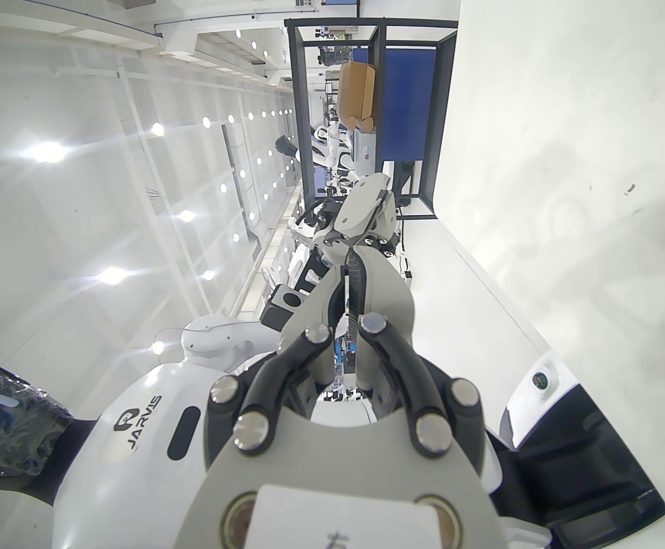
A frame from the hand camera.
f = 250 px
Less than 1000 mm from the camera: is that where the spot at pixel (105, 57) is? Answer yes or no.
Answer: no
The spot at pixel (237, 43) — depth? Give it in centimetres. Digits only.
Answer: 459.4
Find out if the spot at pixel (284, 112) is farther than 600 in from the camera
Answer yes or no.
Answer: no
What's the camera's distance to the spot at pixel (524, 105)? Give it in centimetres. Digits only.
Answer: 34.4
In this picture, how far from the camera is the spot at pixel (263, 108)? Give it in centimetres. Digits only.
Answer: 654.6
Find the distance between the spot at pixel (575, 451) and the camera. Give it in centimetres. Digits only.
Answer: 58.2
